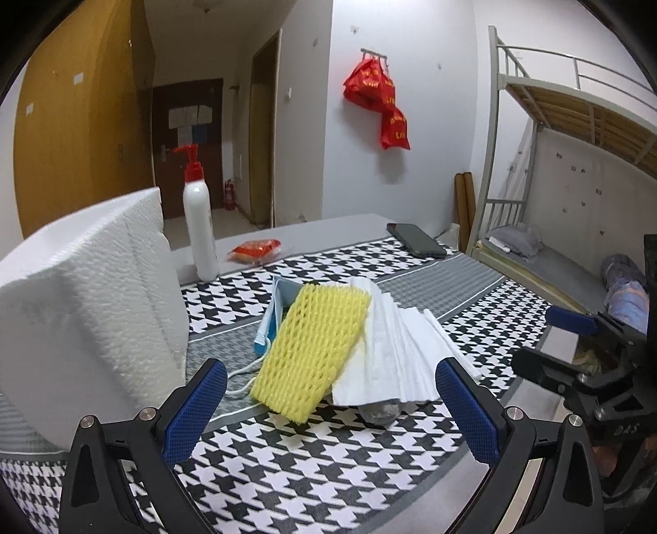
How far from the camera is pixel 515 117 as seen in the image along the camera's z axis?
4.473 ft

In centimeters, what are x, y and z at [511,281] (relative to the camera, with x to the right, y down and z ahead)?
(34.5, -0.9, 39.3)

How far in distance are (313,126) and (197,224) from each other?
1297mm

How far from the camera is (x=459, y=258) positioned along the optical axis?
0.46 metres

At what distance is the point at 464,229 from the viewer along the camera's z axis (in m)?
2.09

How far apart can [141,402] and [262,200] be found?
2844 mm

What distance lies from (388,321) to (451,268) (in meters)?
0.26

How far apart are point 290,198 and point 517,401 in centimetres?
182.1

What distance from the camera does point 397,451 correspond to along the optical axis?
15.7 centimetres

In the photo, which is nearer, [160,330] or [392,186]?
[160,330]

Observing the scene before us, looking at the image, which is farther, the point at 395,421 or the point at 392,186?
the point at 392,186

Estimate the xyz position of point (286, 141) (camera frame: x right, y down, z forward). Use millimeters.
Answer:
(-318, -1050, 1606)

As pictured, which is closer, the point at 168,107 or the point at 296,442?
the point at 296,442

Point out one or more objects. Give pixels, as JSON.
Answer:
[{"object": "yellow foam net", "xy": [310, 351]}]

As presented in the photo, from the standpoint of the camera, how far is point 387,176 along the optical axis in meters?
1.55

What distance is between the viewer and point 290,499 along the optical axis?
0.12 meters

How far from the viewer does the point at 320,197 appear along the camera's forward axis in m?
1.41

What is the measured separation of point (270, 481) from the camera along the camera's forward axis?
133 mm
